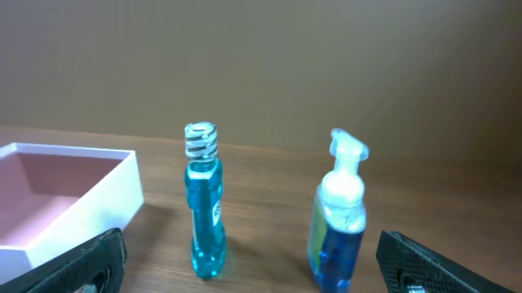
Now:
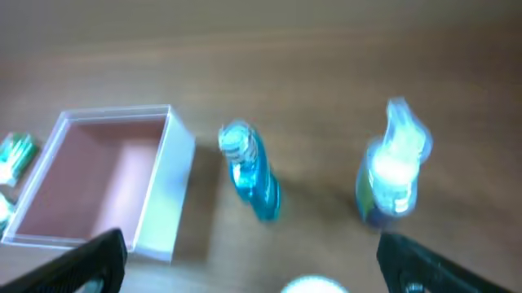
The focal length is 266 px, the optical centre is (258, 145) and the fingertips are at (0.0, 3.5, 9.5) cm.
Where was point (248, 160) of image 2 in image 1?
[207, 153]
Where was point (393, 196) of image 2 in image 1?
[344, 213]
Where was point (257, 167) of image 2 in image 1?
[213, 168]
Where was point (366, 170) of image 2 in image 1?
[318, 200]
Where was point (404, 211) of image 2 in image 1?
[357, 230]
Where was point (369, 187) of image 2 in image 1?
[321, 215]
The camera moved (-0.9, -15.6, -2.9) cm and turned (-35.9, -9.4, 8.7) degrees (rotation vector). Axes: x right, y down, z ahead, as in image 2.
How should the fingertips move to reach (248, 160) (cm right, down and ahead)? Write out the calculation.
Match in image 1: (207, 153)
Lens distortion: small
Without the rotation = (207, 153) rotated by (35.9, 9.4, -8.7) degrees = (235, -27)
Shift in y = -27 - 160 = -187 px
Pixels from centre = -27 - 145 = -172 px
Depth = (focal length · move down - pixels from centre · move ahead) / shift = (266 · (-15.6) - (-172) · (-2.9)) / (-187) = (-4149.6 - 498.8) / (-187) = -4648.4 / (-187) = 24.9 cm
Right of the camera = (x - centre x) · depth / focal length = (248 - 258) · 24.9 / 266 = -0.9 cm
Down from the camera = (y - centre y) · depth / focal length = (160 - 145) · 24.9 / 266 = 1.4 cm
Offset = (right, down, depth) - fingertips = (-0.9, 1.4, 24.9) - (0.0, 3.5, 9.5) = (-0.9, -2.1, 15.4) cm
Between the fingers? no
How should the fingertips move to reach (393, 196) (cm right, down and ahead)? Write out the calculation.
Match in image 1: (344, 213)
Lens distortion: small
Without the rotation = (344, 213) rotated by (35.9, 9.4, -8.7) degrees = (400, 18)
Shift in y = 18 - 196 = -178 px
Pixels from centre = 18 - 145 = -127 px
Depth = (focal length · move down - pixels from centre · move ahead) / shift = (266 · (-15.6) - (-127) · (-2.9)) / (-178) = (-4149.6 - 368.3) / (-178) = -4517.9 / (-178) = 25.4 cm
Right of the camera = (x - centre x) · depth / focal length = (393 - 258) · 25.4 / 266 = 12.9 cm
Down from the camera = (y - centre y) · depth / focal length = (196 - 145) · 25.4 / 266 = 4.9 cm
Offset = (right, down, depth) - fingertips = (12.9, 4.9, 25.4) - (0.0, 3.5, 9.5) = (12.9, 1.4, 15.9) cm
Between the fingers? no
